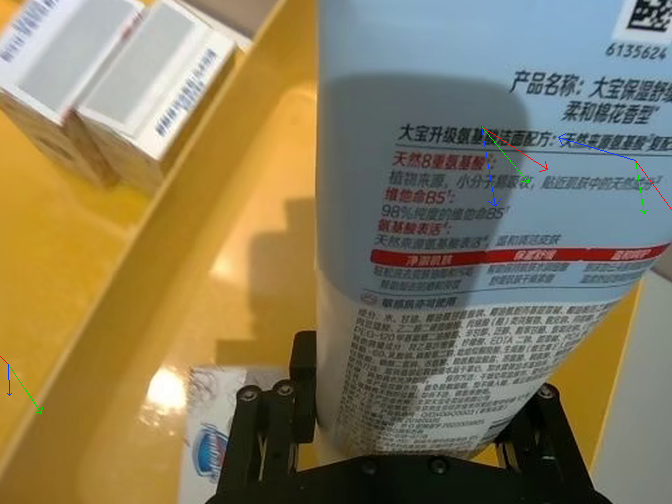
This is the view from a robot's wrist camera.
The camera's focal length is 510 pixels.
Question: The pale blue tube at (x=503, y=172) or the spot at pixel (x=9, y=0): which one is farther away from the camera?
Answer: the spot at pixel (x=9, y=0)

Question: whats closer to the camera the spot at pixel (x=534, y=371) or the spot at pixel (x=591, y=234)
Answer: the spot at pixel (x=591, y=234)

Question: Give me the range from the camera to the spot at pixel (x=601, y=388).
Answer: 22.3 cm

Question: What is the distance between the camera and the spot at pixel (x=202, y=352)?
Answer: 29.3 cm

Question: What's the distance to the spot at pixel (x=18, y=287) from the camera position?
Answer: 27.2 cm

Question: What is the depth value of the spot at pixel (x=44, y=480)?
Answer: 20.7 cm

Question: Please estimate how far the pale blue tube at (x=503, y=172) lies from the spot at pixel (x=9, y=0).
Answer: 32.9 cm

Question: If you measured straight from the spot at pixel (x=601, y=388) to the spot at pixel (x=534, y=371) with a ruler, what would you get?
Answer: 15.1 cm

